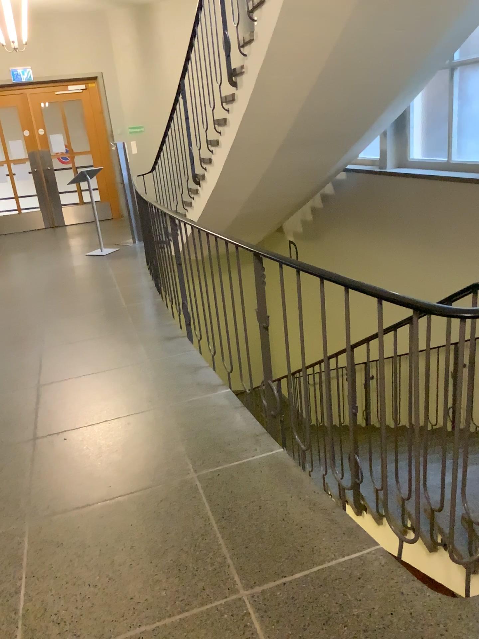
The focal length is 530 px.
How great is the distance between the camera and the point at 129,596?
172 cm

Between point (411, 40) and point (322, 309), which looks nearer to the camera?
point (322, 309)

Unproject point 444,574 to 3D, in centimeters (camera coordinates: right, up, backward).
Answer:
(79, -101, -204)

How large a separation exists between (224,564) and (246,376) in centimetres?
108

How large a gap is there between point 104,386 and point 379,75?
284 cm

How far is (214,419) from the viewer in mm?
2725

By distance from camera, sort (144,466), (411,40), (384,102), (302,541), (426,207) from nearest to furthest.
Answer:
(302,541)
(144,466)
(411,40)
(384,102)
(426,207)

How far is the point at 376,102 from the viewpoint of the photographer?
410cm

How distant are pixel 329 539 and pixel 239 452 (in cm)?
67

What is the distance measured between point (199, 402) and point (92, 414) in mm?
591

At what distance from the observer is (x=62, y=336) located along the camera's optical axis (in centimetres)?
412

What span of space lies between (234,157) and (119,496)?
3.34 meters

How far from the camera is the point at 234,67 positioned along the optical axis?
4012 millimetres

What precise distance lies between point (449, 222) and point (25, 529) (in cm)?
404

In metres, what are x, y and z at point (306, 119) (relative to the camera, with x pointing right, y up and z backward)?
(0.53, 1.49, -4.11)

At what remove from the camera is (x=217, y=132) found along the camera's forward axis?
15.1 feet

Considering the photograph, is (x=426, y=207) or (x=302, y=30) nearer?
(x=302, y=30)

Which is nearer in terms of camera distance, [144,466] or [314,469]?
[144,466]

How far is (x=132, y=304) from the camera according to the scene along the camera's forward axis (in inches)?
185

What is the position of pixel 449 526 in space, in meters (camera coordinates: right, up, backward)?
(0.78, -0.80, -1.97)

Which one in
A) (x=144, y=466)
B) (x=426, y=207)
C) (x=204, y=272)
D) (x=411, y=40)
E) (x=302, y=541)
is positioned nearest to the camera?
(x=302, y=541)

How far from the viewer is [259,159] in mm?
4719

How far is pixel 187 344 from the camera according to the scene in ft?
12.1
